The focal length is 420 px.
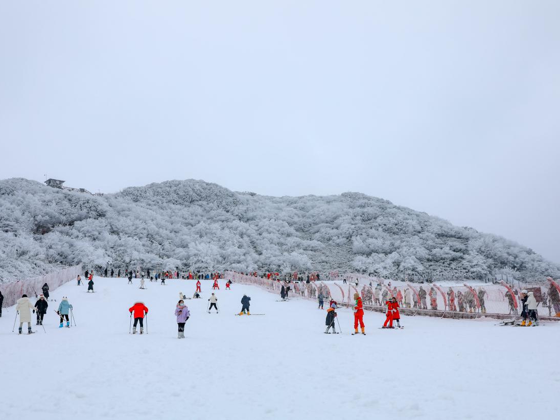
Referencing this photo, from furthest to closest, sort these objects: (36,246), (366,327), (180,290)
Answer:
(36,246)
(180,290)
(366,327)

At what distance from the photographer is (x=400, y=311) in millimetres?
24747

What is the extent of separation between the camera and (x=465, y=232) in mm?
72871

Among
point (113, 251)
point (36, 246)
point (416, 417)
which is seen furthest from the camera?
point (113, 251)

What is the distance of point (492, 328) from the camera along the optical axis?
16.7m

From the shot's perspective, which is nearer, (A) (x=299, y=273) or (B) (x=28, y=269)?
(B) (x=28, y=269)

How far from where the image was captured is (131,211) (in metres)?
76.5

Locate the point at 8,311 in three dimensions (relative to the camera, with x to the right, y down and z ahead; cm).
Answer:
(-1421, 532, 2242)

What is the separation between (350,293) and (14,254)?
35339 millimetres

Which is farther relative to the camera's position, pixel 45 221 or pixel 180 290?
pixel 45 221

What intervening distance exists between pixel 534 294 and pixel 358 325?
7.82 metres

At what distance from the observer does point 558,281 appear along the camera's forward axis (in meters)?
18.3

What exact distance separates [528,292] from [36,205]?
219 ft

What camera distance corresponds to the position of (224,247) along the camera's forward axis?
2742 inches

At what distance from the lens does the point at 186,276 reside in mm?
55204

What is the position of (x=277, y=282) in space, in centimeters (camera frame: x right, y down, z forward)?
(-19, 650, 3749)

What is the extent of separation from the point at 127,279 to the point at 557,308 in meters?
38.0

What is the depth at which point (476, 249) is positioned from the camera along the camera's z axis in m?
64.3

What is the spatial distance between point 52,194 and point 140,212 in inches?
562

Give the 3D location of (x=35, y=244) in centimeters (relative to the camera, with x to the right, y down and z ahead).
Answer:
(-2951, 417, 5153)

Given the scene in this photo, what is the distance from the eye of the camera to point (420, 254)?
63.4 metres

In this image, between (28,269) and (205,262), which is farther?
(205,262)

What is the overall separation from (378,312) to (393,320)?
18.0ft
